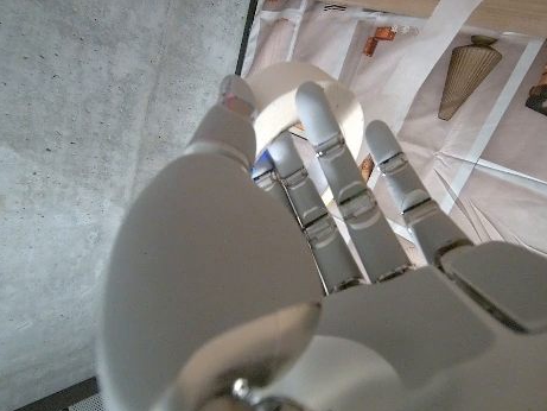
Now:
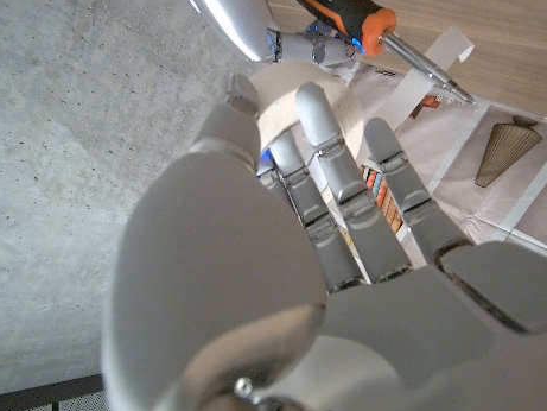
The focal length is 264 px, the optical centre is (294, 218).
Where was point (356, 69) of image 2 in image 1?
[304, 8]
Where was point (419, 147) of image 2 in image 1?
[378, 88]
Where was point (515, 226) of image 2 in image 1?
[480, 155]
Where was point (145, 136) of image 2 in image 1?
[84, 125]
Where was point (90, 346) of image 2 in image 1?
[87, 349]
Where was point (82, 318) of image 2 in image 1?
[69, 326]
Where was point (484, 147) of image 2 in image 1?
[445, 76]
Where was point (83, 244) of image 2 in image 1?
[47, 254]
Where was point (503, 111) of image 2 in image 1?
[461, 32]
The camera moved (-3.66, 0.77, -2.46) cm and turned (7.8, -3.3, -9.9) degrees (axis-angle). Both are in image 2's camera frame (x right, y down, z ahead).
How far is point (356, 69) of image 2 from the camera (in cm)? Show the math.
Same point in image 1: (304, 8)
Lens distortion: small, but non-square pixels can throw off triangulation
Estimated depth ~ 77.1 cm
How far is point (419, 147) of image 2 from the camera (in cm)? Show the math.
Same point in image 1: (378, 88)
Lens distortion: small, but non-square pixels can throw off triangulation
Estimated depth ~ 60.5 cm
